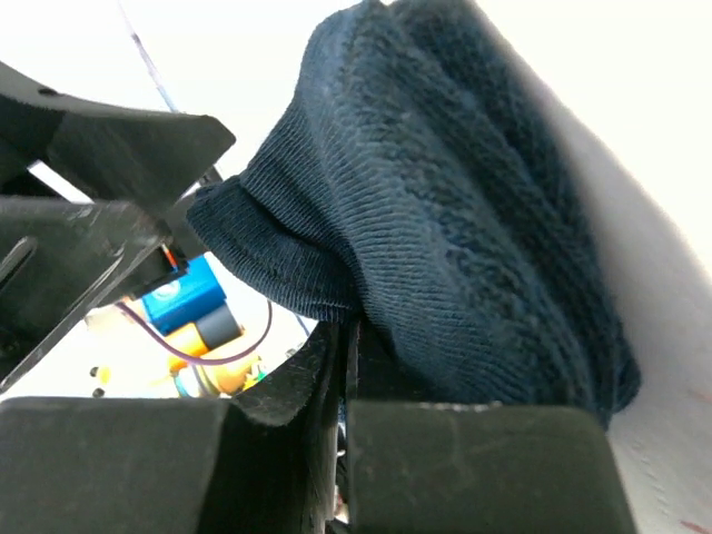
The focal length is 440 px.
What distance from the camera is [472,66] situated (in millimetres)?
65

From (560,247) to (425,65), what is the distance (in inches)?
1.35

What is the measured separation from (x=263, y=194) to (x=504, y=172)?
0.238 feet

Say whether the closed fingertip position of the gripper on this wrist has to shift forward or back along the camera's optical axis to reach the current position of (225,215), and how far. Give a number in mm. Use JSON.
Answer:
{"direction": "back", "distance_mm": 22}

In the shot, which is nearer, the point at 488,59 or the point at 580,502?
the point at 580,502

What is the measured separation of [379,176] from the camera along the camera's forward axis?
2.88 inches

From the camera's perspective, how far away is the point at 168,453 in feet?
0.10

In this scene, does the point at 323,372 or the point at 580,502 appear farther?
the point at 323,372

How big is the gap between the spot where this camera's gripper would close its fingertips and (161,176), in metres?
0.10

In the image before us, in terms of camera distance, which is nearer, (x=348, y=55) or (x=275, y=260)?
(x=348, y=55)

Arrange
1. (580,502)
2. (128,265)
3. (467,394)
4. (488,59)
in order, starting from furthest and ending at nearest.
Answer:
(128,265), (467,394), (488,59), (580,502)

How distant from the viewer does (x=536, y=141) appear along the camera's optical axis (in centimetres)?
6.3

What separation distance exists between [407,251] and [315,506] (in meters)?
0.05

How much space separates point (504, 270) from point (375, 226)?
1.07 inches

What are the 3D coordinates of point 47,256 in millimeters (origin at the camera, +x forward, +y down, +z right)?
(123, -2, -90)

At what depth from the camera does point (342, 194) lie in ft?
0.29

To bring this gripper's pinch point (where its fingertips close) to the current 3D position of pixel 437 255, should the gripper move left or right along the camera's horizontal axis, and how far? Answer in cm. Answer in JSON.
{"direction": "right", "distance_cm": 1.7}

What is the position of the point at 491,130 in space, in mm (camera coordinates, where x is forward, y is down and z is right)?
(65, -20, 19)

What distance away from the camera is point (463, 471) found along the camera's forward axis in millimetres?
30

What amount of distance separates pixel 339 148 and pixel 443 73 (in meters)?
0.02

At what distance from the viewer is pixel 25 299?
134mm

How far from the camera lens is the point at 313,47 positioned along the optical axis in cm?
8.0

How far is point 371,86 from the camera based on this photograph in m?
0.07

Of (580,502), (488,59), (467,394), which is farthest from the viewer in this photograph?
(467,394)

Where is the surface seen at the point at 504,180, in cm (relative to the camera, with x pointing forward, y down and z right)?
(6.6, -1.3, 2.1)

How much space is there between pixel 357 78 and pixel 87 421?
2.30 inches

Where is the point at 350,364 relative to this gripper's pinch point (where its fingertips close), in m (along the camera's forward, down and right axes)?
(-0.053, 0.003, 0.002)
